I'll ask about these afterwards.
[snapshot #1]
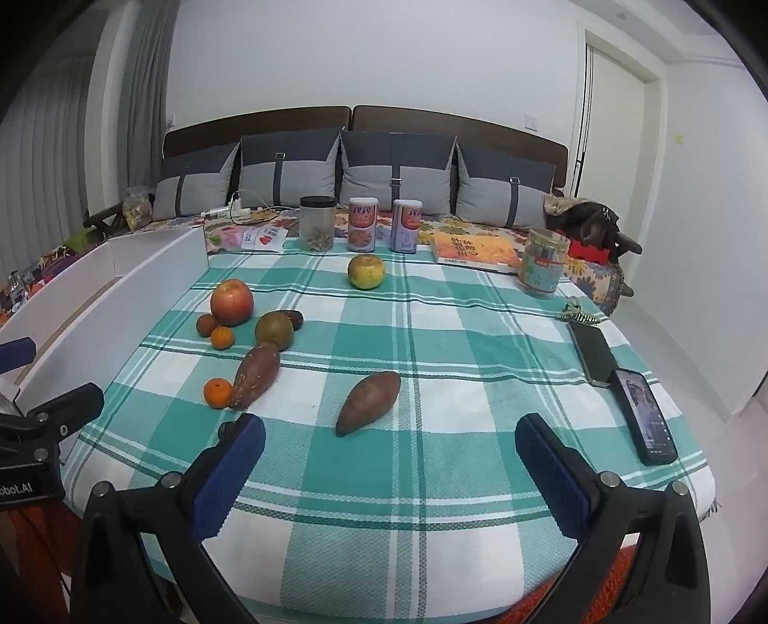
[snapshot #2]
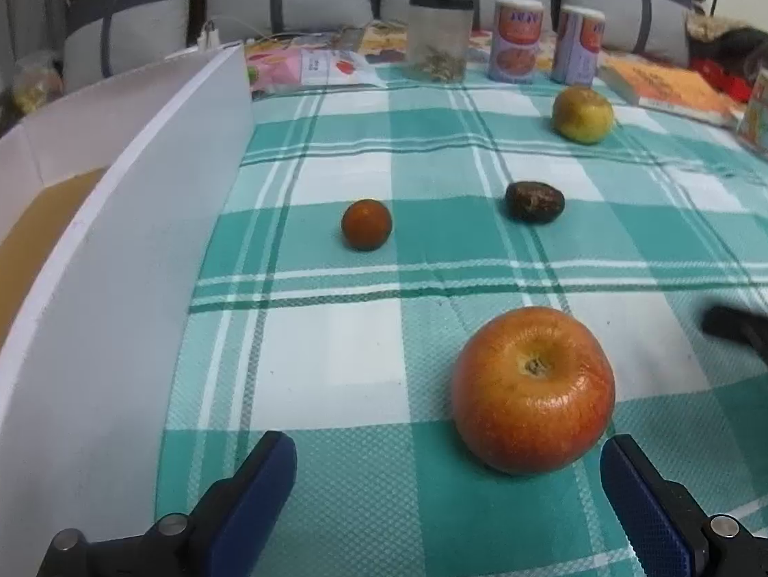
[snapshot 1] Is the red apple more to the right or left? Left.
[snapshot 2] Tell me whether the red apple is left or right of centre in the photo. Right.
